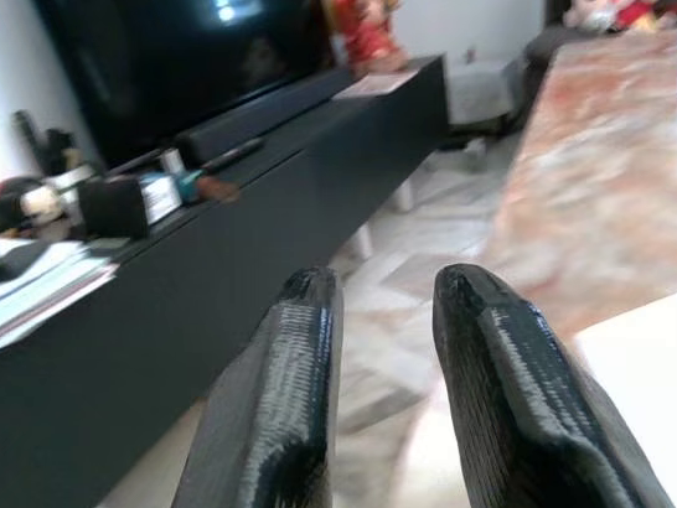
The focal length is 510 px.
What depth would a depth sensor at the camera report for the spot at pixel (82, 249) (millimetres)?
=> Roughly 755 mm from the viewpoint.
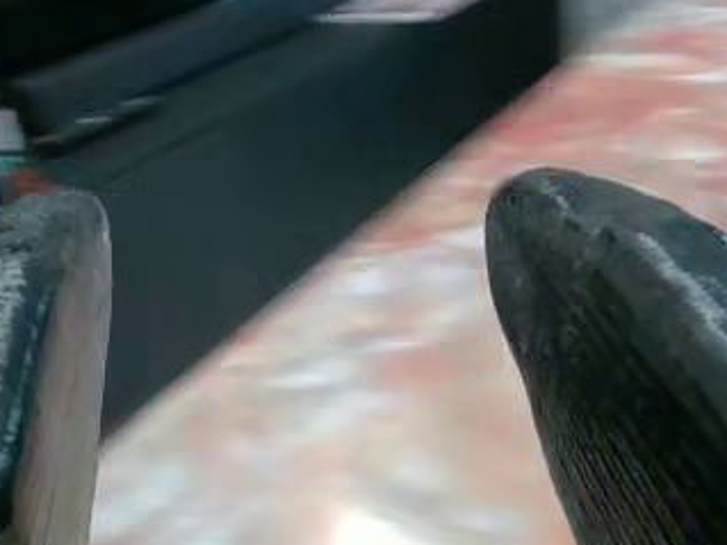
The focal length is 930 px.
What depth would a depth sensor at the camera report for the spot at pixel (700, 119) (millimetres)?
=> Roughly 531 mm from the viewpoint.
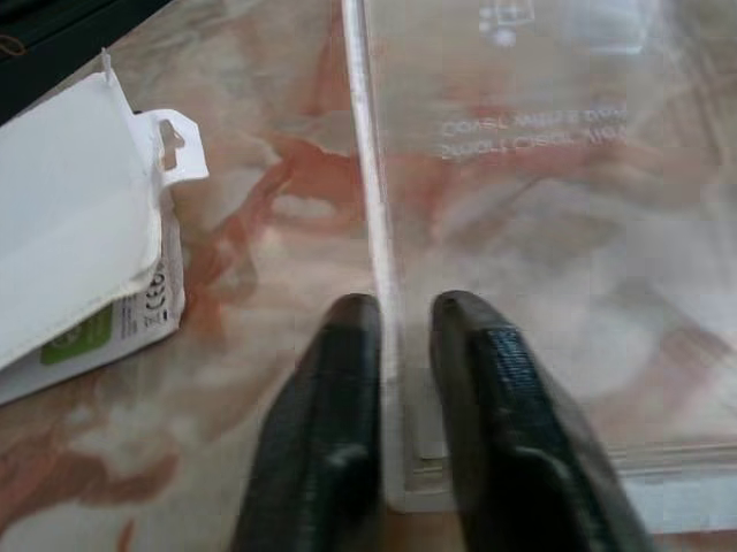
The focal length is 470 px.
What depth would a depth sensor at the camera report for the spot at pixel (705, 117) (millimetres)?
=> Roughly 144 mm from the viewpoint.
